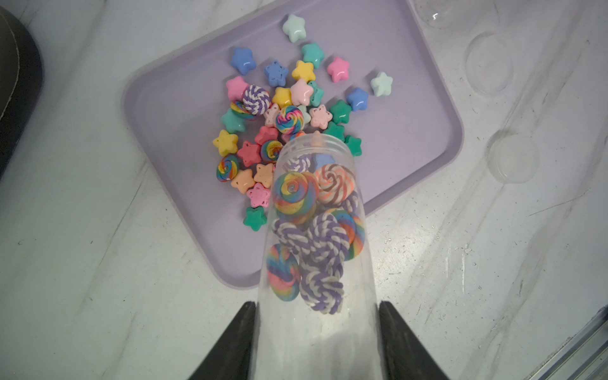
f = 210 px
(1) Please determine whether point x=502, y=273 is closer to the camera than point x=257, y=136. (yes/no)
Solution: no
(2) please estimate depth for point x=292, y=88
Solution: 20.4 cm
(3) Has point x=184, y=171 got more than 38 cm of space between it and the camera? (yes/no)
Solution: no
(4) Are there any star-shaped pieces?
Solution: Yes, there are several small star-shaped pieces.
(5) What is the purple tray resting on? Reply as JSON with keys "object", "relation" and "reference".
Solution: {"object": "purple tray", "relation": "on", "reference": "marble-patterned surface"}
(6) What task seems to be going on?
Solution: Sorting small colorful charms
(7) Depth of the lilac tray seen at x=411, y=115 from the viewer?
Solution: 24.1 cm
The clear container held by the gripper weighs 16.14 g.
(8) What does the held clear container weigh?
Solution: 16.14 g
